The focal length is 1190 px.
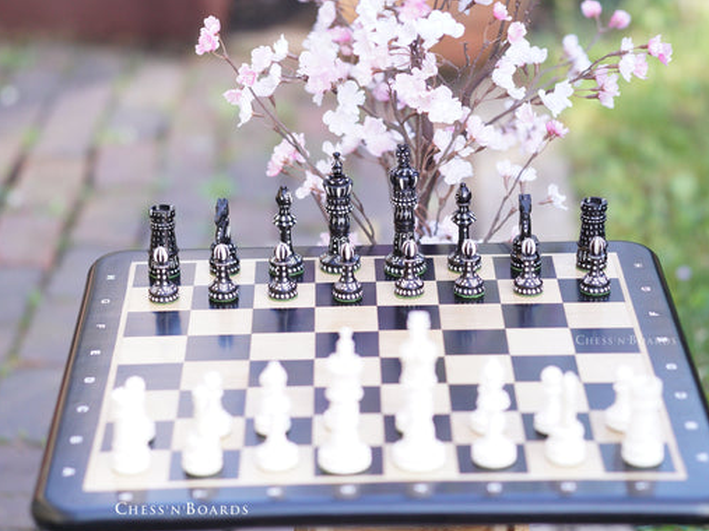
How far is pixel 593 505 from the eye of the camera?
5.49ft

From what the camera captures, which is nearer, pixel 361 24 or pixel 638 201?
pixel 361 24

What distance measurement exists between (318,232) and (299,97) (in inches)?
39.3

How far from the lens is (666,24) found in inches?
209

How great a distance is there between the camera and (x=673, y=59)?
4.95 m

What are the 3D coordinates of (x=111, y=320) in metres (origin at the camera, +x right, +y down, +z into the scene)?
(-0.43, 0.10, 2.12)

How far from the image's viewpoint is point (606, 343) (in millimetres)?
2033

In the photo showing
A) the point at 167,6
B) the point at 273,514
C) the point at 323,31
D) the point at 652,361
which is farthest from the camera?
the point at 167,6

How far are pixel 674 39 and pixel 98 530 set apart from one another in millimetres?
4081

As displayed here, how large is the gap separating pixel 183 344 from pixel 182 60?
3.47 meters

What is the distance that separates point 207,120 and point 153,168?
0.44 metres

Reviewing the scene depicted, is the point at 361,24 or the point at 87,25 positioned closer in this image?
the point at 361,24

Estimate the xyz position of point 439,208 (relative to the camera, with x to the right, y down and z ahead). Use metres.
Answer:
(0.18, -0.12, 2.47)

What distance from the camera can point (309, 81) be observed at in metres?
2.25

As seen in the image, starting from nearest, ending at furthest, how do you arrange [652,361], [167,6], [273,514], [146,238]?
[273,514] < [652,361] < [146,238] < [167,6]

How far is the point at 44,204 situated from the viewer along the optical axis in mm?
4261

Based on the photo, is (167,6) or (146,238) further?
(167,6)

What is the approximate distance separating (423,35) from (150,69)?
3.33 metres

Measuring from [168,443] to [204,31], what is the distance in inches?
29.8

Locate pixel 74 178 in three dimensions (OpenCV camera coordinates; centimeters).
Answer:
(-104, -32, 443)

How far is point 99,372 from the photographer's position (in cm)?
199

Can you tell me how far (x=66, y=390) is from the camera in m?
1.94

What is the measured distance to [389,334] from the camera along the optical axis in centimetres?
205
